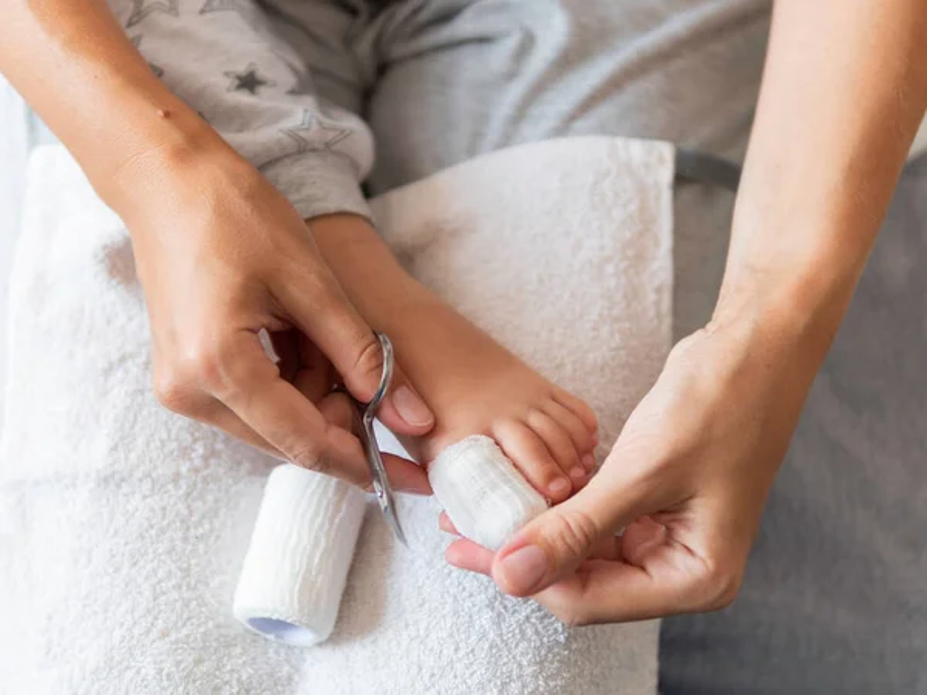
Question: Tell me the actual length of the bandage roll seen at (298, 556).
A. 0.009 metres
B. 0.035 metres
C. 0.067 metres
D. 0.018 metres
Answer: C

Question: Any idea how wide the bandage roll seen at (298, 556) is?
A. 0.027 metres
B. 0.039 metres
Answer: B

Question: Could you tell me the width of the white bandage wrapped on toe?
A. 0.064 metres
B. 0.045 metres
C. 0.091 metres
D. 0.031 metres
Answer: D

